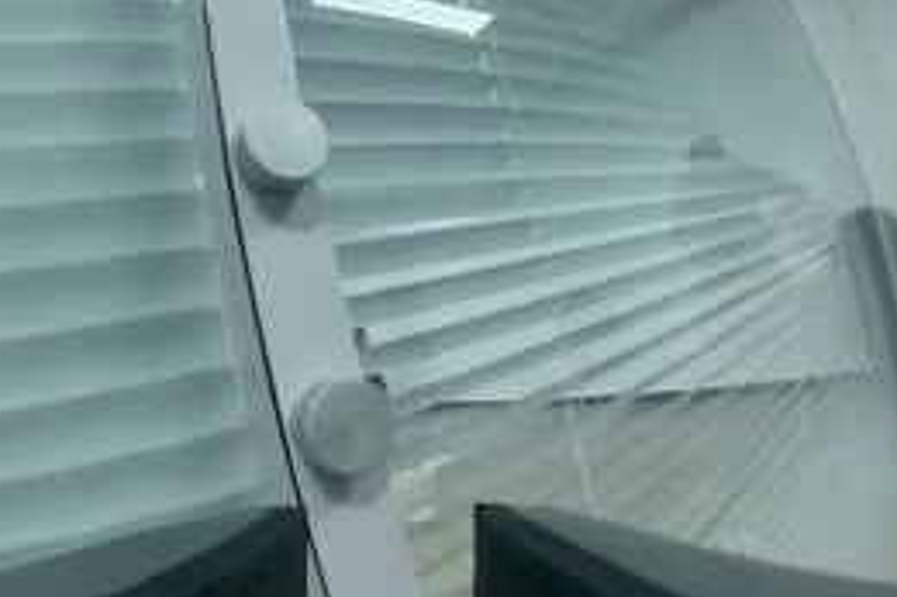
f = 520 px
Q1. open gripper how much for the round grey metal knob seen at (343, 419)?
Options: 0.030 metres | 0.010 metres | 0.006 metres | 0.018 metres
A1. 0.030 metres

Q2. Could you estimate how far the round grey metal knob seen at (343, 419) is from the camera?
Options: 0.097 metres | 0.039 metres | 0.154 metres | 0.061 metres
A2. 0.154 metres

